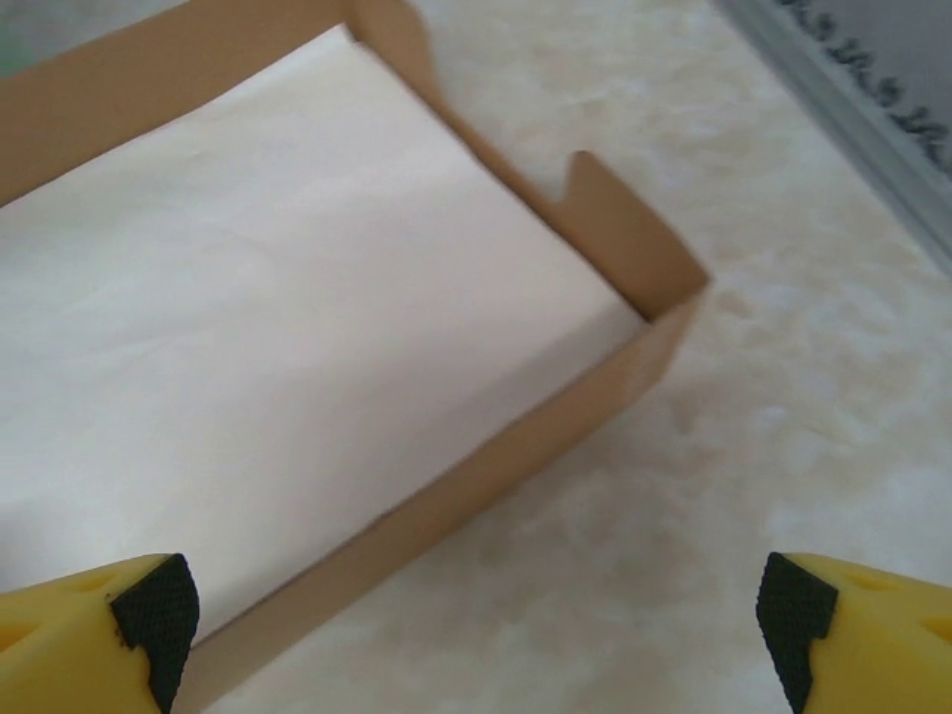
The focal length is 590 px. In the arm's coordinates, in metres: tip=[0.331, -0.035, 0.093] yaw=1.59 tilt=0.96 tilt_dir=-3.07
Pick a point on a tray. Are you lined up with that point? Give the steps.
Tray: pixel (491, 473)
Where the gripper would land if lowered straight down: (500, 630)
Error right in the image ≈ 0.000 m
Error up in the image ≈ 0.037 m
Image right, in the arm's axes = (cos(yaw), sin(yaw)) = (cos(1.59), sin(1.59)) = (-0.019, 1.000)
Image up, in the arm's axes = (-sin(yaw), cos(yaw)) = (-1.000, -0.019)
Move = error right × image right + error up × image up = 0.000 × (-0.019, 1.000) + 0.037 × (-1.000, -0.019) = (-0.037, -0.001) m
Goal = tip + move = (0.331, -0.035) + (-0.037, -0.001) = (0.294, -0.036) m
Length of the move = √((-0.037)² + (-0.001)²) = 0.037 m
Lined up (within 0.02 m)? 0.037 ≥ 0.02, so no
